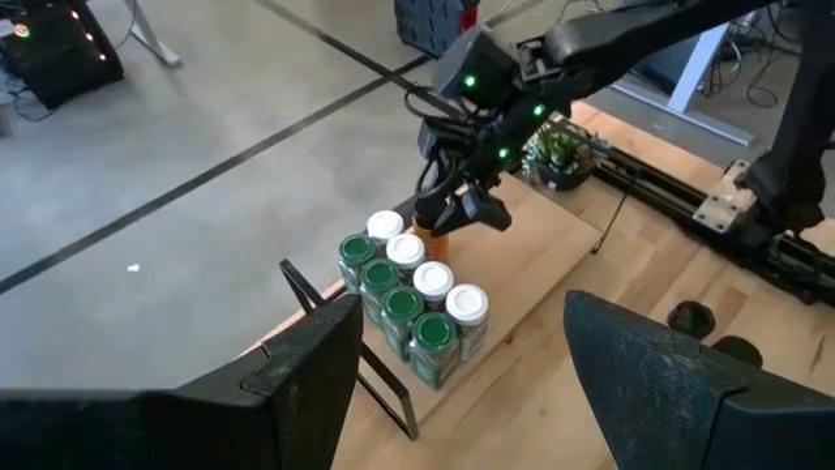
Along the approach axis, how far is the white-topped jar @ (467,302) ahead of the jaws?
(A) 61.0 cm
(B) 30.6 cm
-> (B) 30.6 cm
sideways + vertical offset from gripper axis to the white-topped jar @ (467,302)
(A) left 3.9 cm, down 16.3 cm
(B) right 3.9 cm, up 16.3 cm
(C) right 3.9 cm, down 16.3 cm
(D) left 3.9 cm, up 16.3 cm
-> (C) right 3.9 cm, down 16.3 cm
